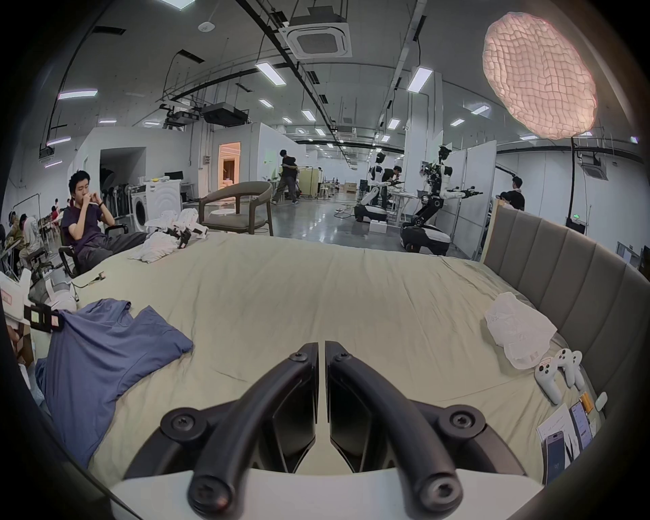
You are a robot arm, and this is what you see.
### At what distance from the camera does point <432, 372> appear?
About 29.7 centimetres.

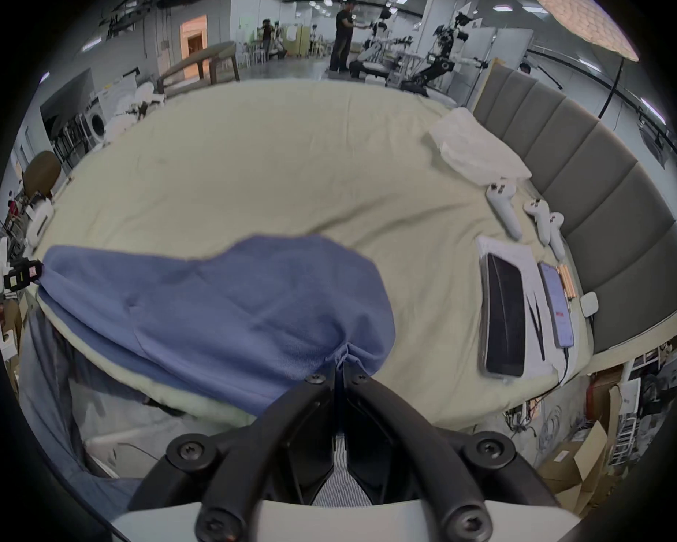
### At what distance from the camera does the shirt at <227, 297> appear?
About 17.8 centimetres.

